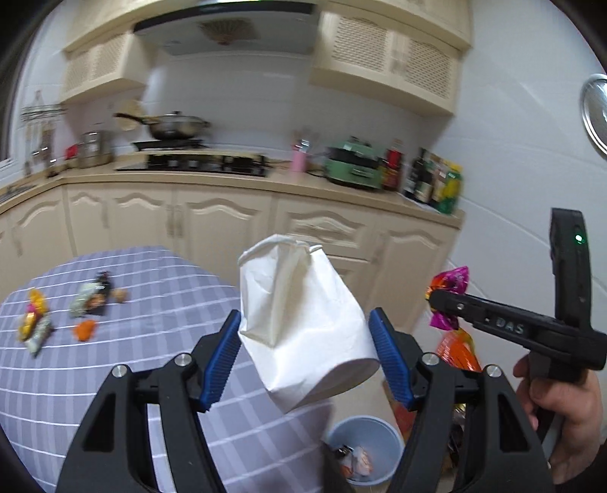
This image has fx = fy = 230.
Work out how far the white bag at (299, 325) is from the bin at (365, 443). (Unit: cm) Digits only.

84.8

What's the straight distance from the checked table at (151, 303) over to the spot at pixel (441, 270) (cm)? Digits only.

112.5

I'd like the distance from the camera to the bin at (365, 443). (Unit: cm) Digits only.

60.5

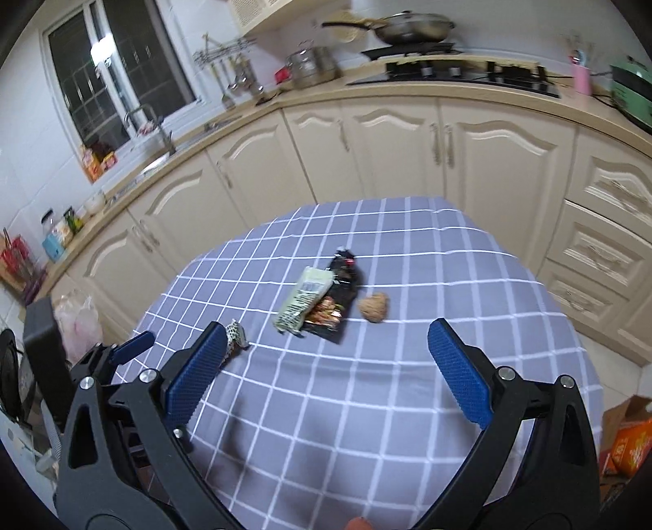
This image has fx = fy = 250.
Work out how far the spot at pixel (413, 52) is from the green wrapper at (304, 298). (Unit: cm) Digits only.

87.9

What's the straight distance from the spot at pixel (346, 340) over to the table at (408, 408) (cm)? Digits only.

7.9

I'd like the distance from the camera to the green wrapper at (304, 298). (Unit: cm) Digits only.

24.0

